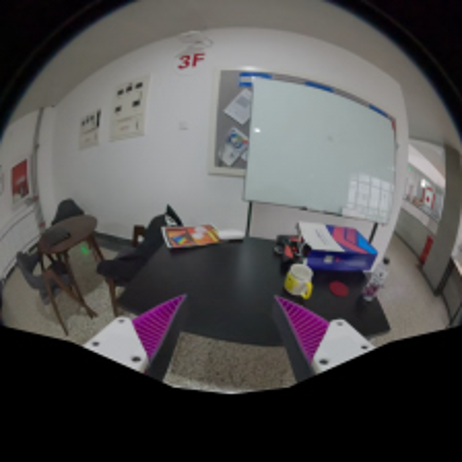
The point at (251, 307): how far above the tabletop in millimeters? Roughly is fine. 0
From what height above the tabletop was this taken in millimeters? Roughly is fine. 455
